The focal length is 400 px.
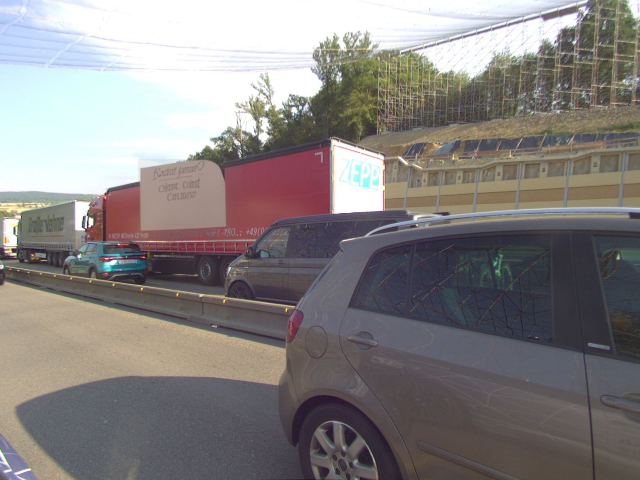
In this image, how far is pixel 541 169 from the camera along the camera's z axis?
4827cm

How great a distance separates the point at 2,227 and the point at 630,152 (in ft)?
209

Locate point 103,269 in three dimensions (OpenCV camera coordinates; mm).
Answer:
(-6940, 909, 12571)

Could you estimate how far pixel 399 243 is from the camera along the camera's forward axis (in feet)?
7.03

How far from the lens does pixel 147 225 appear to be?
16002 millimetres

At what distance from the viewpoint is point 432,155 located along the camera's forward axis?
226ft

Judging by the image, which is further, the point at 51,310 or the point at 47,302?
the point at 47,302

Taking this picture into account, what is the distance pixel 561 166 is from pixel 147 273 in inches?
1934

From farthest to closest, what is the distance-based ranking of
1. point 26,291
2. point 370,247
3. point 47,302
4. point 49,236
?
point 49,236, point 26,291, point 47,302, point 370,247

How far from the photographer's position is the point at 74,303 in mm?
9880

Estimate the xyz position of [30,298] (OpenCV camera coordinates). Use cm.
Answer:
(-807, 159, 1086)

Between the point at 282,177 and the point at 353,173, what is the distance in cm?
204

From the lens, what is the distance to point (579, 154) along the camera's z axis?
4563 cm

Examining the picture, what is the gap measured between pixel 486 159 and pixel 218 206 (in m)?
49.2

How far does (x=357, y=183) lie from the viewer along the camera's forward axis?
10709 mm

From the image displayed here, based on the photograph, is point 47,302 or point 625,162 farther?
point 625,162

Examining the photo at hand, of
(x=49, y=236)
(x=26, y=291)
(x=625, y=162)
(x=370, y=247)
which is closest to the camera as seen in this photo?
(x=370, y=247)

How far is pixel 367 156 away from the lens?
36.5 ft

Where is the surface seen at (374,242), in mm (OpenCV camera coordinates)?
(303, 15, 2248)

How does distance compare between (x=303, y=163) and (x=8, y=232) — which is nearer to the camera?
(x=303, y=163)

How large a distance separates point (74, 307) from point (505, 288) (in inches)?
384

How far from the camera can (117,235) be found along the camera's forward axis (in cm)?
1770

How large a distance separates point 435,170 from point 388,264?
56929mm
